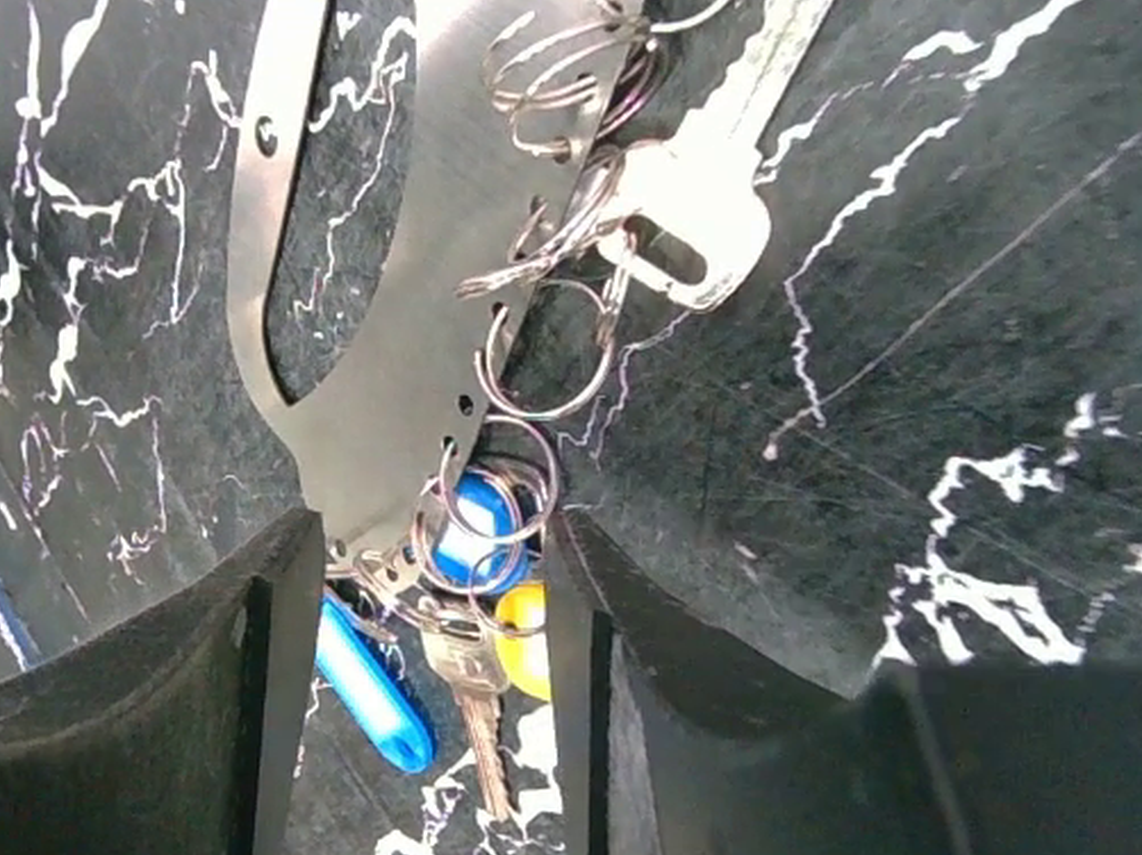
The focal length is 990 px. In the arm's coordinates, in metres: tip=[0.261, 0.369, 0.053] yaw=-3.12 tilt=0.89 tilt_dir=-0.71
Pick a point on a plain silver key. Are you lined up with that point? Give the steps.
Plain silver key: pixel (708, 198)
Going straight down, the gripper lands at: (563, 466)
Error right in the picture ≈ 0.026 m
Error up in the picture ≈ 0.048 m
Picture right, in the arm's axes = (cos(yaw), sin(yaw)) = (cos(-3.12), sin(-3.12)) = (-1.000, -0.022)
Picture up, in the arm's axes = (-sin(yaw), cos(yaw)) = (0.022, -1.000)
Move = error right × picture right + error up × picture up = 0.026 × (-1.000, -0.022) + 0.048 × (0.022, -1.000) = (-0.025, -0.049) m
Target = tip + move = (0.261, 0.369) + (-0.025, -0.049) = (0.236, 0.320) m
Distance to move = √((-0.025)² + (-0.049)²) = 0.055 m
Lined up (within 0.02 m)? 0.055 ≥ 0.02, so no
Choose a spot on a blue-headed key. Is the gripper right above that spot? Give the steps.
Blue-headed key: pixel (481, 512)
Going straight down, the gripper lands at: (563, 466)
Error right in the picture ≈ -0.017 m
Error up in the picture ≈ -0.014 m
Picture right, in the arm's axes = (cos(yaw), sin(yaw)) = (cos(-3.12), sin(-3.12)) = (-1.000, -0.022)
Picture up, in the arm's axes = (-sin(yaw), cos(yaw)) = (0.022, -1.000)
Move = error right × picture right + error up × picture up = -0.017 × (-1.000, -0.022) + (-0.014) × (0.022, -1.000) = (0.017, 0.014) m
Target = tip + move = (0.261, 0.369) + (0.017, 0.014) = (0.278, 0.383) m
Distance to move = √(0.017² + 0.014²) = 0.022 m
Lined up (within 0.02 m)? 0.022 ≥ 0.02, so no
